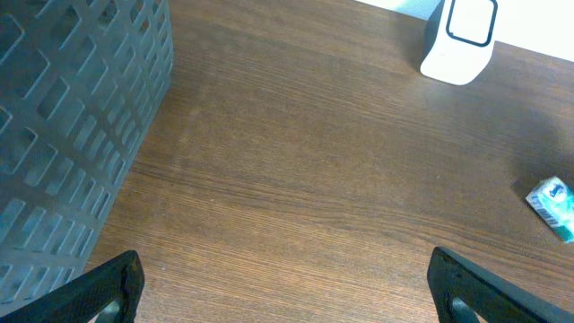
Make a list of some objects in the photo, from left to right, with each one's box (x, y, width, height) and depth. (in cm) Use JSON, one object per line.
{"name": "gray plastic basket", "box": [0, 0, 173, 316], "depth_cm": 20.0}
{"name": "teal and white package", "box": [526, 177, 48, 66], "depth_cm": 39.4}

